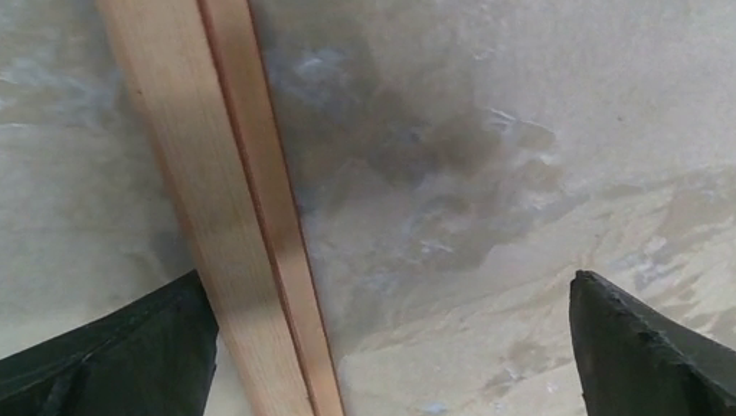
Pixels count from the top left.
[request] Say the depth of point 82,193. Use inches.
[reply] 5.2in
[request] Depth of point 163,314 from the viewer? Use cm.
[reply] 11.6cm
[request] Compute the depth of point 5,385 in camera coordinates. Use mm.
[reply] 83mm
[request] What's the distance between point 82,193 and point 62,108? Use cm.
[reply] 2.0cm
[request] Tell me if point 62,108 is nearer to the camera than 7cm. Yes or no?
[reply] no
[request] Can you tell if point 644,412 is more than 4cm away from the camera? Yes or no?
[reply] yes
